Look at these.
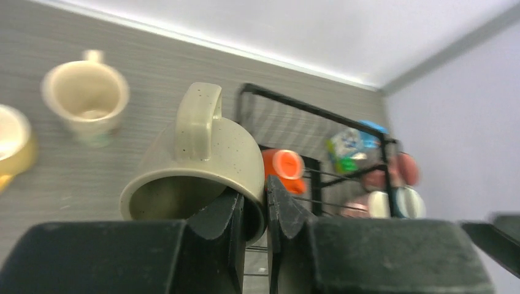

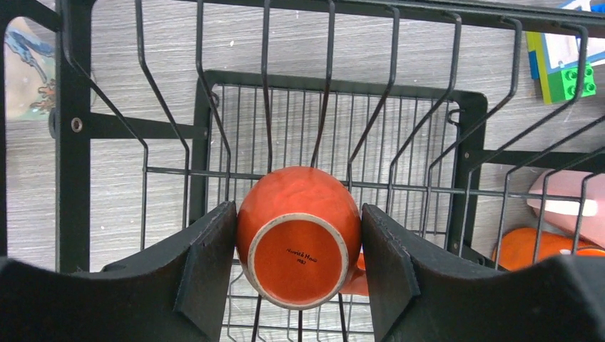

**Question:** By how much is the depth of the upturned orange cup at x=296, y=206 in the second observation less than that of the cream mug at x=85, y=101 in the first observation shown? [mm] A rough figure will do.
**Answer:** 315 mm

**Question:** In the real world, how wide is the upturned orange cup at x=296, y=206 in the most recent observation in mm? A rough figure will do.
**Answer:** 53 mm

